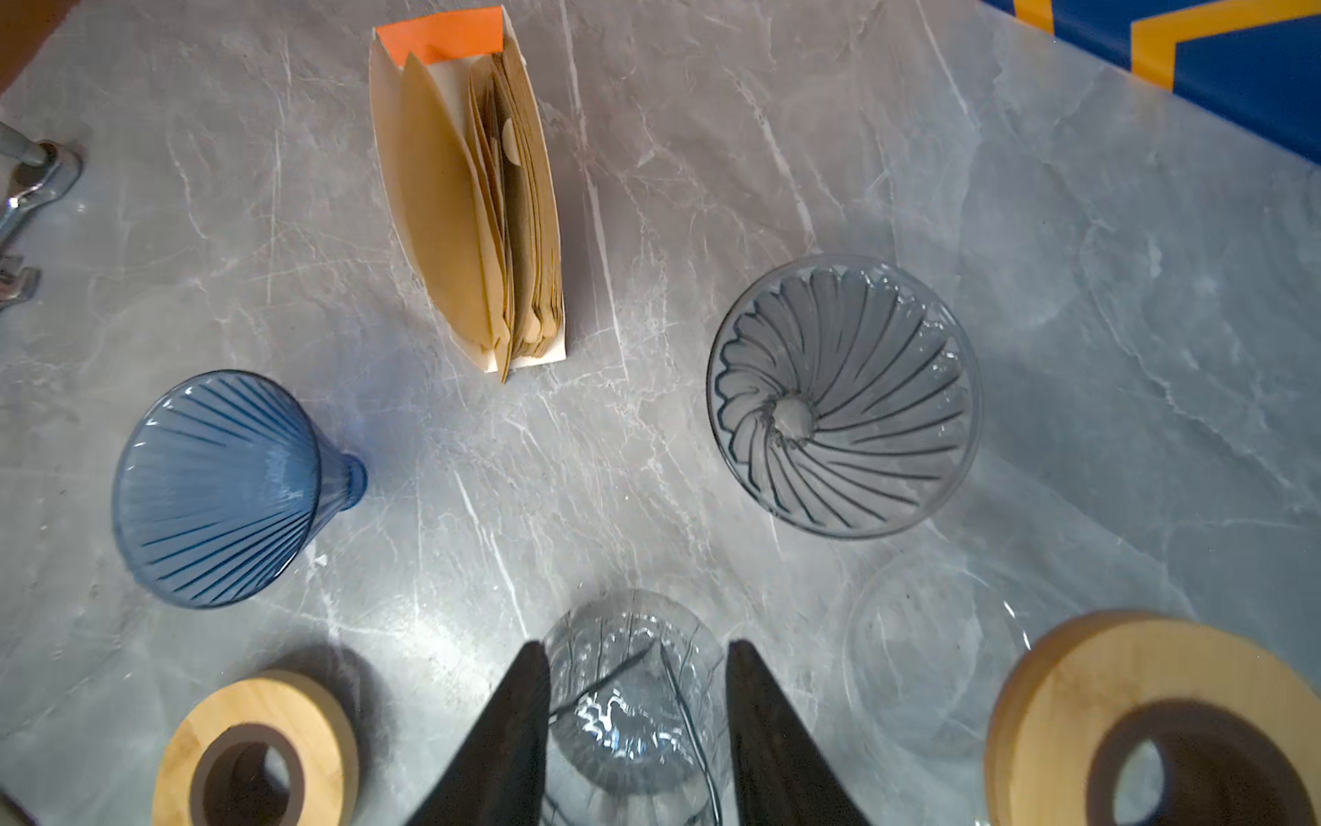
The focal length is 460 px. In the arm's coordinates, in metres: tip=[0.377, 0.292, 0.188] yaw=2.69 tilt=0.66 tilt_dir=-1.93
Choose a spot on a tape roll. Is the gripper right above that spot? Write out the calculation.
Tape roll: pixel (277, 712)
Where the gripper would land: (661, 554)
Gap right in the picture ≈ -0.196 m
Gap up in the picture ≈ -0.070 m
Picture right, in the arm's axes = (cos(yaw), sin(yaw)) = (cos(2.69), sin(2.69)) = (-0.900, 0.436)
Picture up, in the arm's axes = (-sin(yaw), cos(yaw)) = (-0.436, -0.900)
Move = gap right × picture right + gap up × picture up = -0.196 × (-0.900, 0.436) + (-0.070) × (-0.436, -0.900) = (0.207, -0.022) m
Goal = tip + move = (0.377, 0.292) + (0.207, -0.022) = (0.584, 0.270) m
Distance to move = √(0.207² + (-0.022)²) = 0.208 m
Lined up (within 0.02 m)? 0.208 ≥ 0.02, so no
